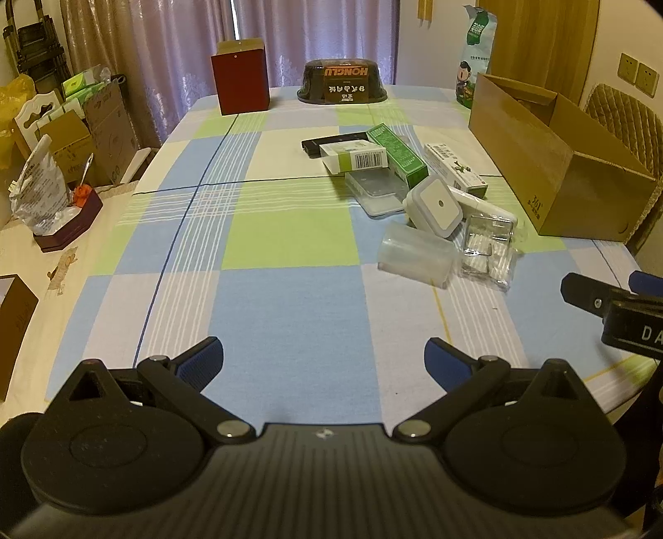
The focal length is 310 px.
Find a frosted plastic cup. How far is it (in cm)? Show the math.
Location: (413, 253)
Opposite edges: (410, 278), (425, 231)
Span in pixels = sqrt((425 - 410)^2 + (278 - 231)^2) = 49 px
Actual span ≈ 5.1 cm
Distance from the camera = focal length * actual span / span in pixels = 310 * 5.1 / 49 = 32.3 cm
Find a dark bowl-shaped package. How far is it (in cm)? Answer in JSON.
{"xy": [337, 81], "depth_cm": 59.4}
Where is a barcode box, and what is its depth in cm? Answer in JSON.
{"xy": [348, 156], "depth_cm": 35.1}
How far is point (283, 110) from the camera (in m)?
0.606
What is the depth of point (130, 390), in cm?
7.7
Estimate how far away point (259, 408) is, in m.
0.221
